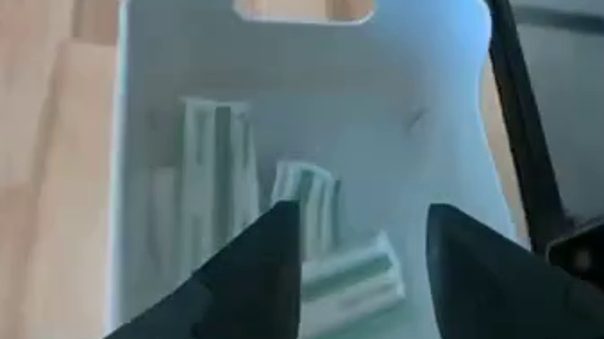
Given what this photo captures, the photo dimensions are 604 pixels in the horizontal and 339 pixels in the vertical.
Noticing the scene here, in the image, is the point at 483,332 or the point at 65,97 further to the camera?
the point at 65,97

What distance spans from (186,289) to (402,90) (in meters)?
0.224

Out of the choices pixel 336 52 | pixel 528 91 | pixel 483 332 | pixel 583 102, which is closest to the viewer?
pixel 483 332

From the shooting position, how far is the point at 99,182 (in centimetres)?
24.7

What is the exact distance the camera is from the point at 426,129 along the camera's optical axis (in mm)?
280

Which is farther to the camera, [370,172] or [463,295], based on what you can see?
[370,172]

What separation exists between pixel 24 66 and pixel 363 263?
17.5cm

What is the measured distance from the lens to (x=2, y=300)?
22.1 cm

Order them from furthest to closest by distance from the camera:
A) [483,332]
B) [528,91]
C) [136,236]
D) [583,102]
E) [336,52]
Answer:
[583,102] > [528,91] > [336,52] > [136,236] > [483,332]

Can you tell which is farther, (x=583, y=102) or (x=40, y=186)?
(x=583, y=102)

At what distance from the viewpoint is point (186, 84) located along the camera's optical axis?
10.29 inches

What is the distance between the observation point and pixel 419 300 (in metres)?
0.248

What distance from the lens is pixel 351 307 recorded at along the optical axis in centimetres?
23.5

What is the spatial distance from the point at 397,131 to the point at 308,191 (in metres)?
0.058

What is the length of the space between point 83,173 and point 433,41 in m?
0.161

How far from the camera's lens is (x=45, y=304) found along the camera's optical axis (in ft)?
0.733

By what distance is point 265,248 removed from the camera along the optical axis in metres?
0.084

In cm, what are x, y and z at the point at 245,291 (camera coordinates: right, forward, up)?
(-0.7, 7.1, -1.5)

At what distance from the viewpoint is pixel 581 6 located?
1499 mm

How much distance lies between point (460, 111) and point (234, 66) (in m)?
0.103

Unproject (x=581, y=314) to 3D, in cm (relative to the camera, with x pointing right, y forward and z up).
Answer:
(3.2, 6.6, -1.7)

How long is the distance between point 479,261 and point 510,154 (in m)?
0.229

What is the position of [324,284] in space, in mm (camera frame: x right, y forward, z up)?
(9, 237, -46)
